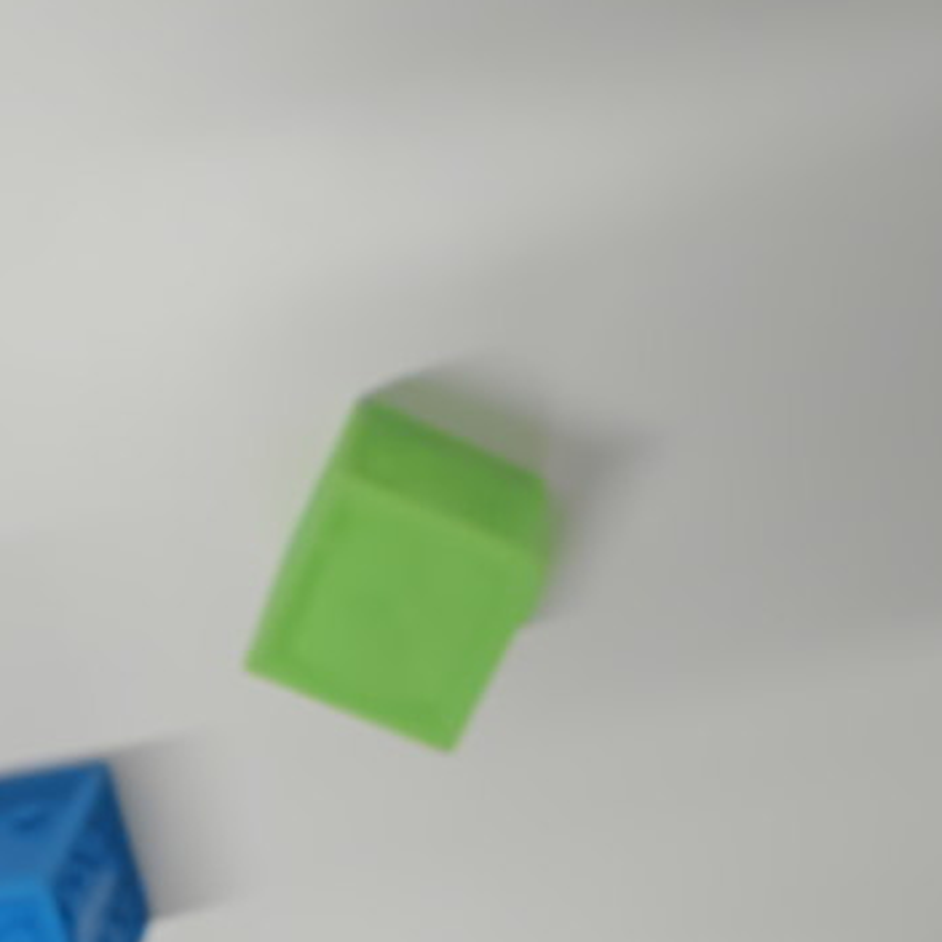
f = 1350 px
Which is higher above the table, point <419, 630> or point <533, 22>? point <419, 630>
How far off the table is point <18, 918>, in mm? 50
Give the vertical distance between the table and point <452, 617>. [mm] 53
